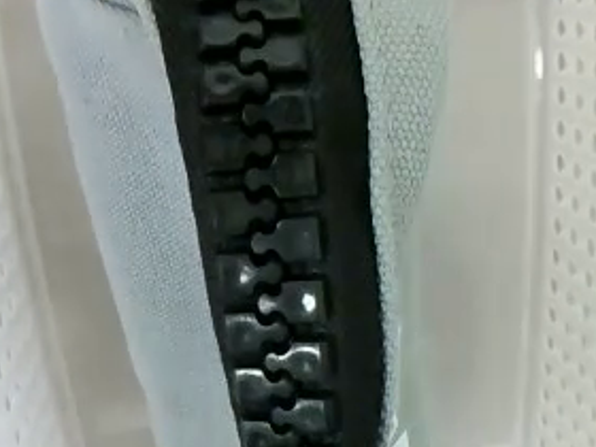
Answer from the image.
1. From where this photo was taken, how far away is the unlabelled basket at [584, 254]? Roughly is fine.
about 10 in
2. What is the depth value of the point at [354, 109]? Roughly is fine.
about 4 in
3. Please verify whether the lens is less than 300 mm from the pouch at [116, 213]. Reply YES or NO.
YES
